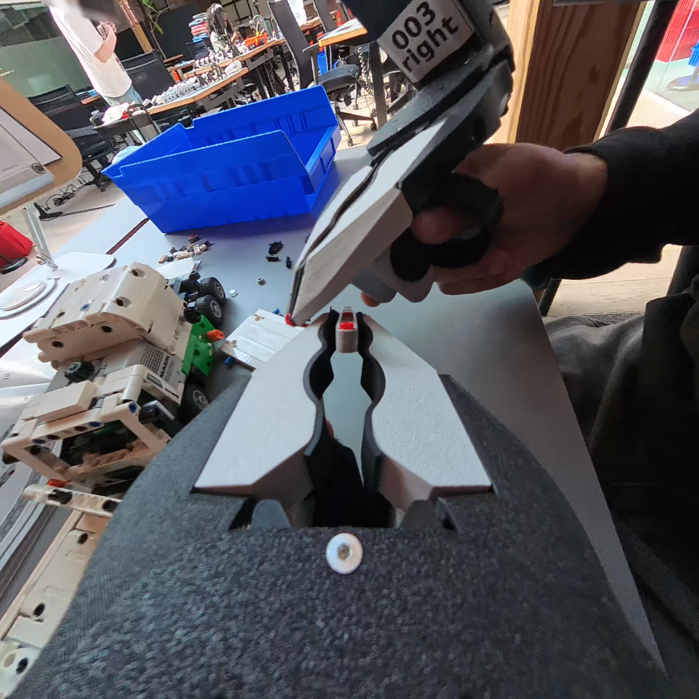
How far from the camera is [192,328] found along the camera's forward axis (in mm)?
237

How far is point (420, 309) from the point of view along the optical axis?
9.96 inches

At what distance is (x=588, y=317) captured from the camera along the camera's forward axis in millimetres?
415

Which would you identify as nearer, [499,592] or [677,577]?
[499,592]

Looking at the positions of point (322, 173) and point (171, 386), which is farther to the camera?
point (322, 173)

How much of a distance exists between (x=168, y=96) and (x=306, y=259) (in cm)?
367.7

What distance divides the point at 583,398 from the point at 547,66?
61.1cm

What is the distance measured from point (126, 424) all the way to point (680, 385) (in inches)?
15.72

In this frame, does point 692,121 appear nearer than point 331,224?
No

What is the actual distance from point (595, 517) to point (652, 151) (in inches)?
8.05

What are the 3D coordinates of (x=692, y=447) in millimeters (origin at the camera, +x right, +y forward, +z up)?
(249, 213, -72)

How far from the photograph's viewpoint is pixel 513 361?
20.2cm

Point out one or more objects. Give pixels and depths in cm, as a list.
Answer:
- small red pin (289, 320): 12.2 cm
- blue bin (234, 174): 38.3 cm

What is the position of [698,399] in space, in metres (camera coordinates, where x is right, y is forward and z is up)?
(0.256, 0.215, -0.037)

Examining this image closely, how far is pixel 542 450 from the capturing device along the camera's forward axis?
0.164m

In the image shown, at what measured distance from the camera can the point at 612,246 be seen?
0.617 ft

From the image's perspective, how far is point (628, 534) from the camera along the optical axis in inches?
9.49

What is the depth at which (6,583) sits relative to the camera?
0.181 metres
